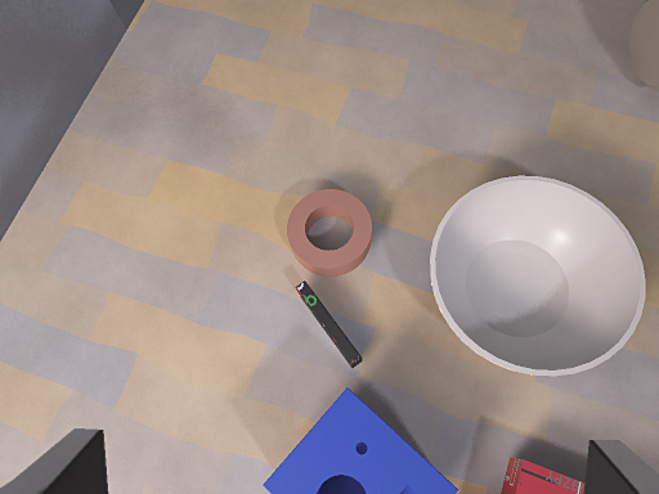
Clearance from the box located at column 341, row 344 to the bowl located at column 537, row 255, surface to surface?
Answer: about 5.4 centimeters
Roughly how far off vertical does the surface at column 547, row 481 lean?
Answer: about 90°
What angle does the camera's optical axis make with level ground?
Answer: about 70°
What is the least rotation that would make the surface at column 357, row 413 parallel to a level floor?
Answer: about 0°
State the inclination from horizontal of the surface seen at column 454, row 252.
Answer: about 47°
